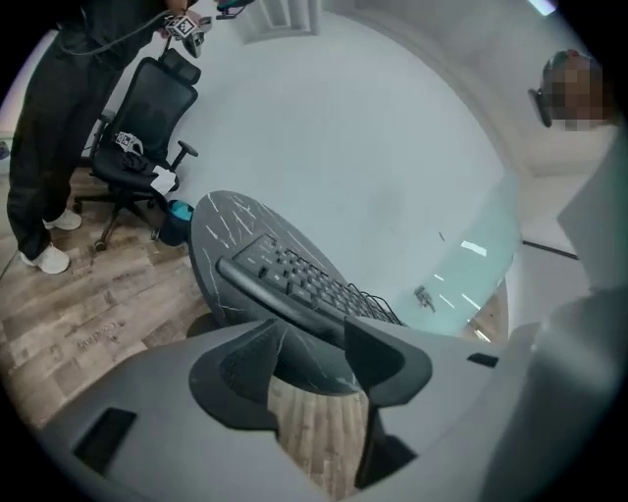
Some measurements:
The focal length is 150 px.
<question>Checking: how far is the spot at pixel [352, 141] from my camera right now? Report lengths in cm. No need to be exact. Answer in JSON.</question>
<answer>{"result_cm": 77}</answer>
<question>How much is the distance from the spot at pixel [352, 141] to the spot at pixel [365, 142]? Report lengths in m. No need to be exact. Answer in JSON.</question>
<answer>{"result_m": 0.08}</answer>
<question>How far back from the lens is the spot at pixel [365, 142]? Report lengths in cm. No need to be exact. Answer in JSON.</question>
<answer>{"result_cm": 76}</answer>
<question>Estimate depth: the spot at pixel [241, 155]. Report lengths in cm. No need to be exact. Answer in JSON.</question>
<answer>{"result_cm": 81}</answer>
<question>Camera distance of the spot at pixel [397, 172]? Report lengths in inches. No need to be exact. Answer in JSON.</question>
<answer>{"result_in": 31}</answer>
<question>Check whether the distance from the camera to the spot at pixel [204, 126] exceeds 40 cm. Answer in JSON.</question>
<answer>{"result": true}</answer>
